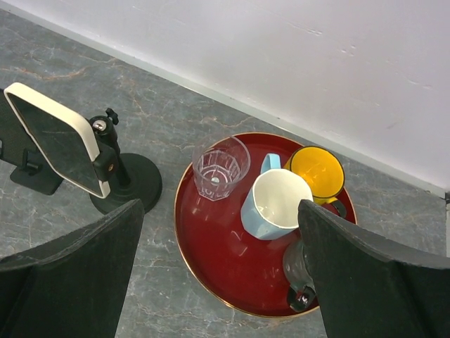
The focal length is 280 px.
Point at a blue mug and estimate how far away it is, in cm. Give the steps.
Pixel: (269, 210)
Edge pixels: (258, 238), (291, 172)
Apparent size = √((291 - 258)² + (238 - 172)²) = 74 px
Physical size ≈ 10.7 cm
Distance = focal length · physical size / apparent size = 280 · 10.7 / 74 = 40.5 cm
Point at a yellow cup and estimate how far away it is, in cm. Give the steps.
Pixel: (311, 162)
Edge pixels: (298, 149), (338, 193)
Apparent size = √((338 - 298)² + (193 - 149)²) = 59 px
Physical size ≈ 8.8 cm
Distance = focal length · physical size / apparent size = 280 · 8.8 / 59 = 41.8 cm
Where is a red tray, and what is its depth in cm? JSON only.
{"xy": [238, 267], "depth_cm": 41.5}
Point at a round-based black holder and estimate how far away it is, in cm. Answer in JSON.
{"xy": [136, 179], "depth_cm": 43.6}
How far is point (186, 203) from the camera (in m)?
0.44
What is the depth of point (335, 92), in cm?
48.0
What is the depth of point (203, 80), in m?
0.57
